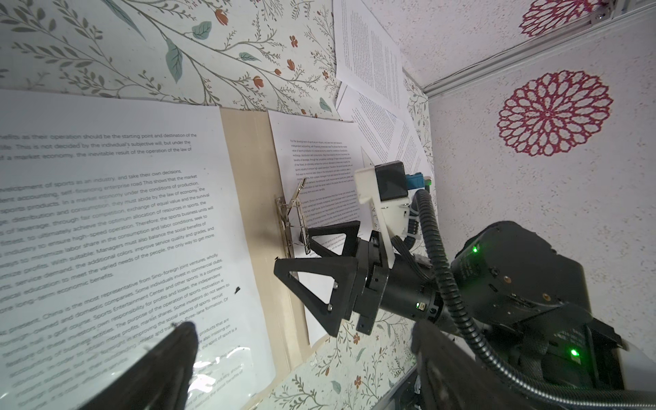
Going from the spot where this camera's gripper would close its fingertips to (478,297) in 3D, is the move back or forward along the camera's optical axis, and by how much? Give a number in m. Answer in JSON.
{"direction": "forward", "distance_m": 0.072}

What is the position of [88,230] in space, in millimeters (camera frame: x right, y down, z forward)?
(-167, 19, 174)

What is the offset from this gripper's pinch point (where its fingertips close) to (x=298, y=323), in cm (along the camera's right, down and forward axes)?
(-1.2, 9.8, 21.0)

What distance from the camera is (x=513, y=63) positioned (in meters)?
0.657

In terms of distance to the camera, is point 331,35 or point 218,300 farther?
point 331,35

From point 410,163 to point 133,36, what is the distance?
0.604 meters

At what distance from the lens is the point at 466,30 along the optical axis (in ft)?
1.934

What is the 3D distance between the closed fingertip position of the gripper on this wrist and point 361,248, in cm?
14.0

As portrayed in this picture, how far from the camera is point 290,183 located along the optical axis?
1.036 ft

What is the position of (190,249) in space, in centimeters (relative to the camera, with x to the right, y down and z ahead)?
(-11.4, 4.1, 22.2)

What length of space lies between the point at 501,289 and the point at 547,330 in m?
0.057

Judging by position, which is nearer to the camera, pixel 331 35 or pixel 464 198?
pixel 331 35

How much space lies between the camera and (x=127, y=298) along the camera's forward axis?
18.6 centimetres

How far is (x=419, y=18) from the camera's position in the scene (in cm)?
55.1

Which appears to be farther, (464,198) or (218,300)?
(464,198)

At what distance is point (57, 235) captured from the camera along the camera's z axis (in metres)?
0.163

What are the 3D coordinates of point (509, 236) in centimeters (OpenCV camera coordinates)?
(14.7, 2.3, 16.7)

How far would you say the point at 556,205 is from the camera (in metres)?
0.599

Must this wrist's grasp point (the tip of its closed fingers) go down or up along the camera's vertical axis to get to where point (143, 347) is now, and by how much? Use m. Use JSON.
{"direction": "down", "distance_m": 0.062}

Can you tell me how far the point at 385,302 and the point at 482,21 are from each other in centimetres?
71.1

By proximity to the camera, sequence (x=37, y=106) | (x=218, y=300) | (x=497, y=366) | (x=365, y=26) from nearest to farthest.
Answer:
(x=497, y=366), (x=37, y=106), (x=218, y=300), (x=365, y=26)

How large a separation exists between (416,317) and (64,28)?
1.216 ft

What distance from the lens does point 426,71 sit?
2.417 feet

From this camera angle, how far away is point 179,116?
0.226m

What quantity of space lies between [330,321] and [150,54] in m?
0.284

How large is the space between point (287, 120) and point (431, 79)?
0.700 m

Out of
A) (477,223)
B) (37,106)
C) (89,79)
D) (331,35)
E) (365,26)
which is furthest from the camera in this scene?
(477,223)
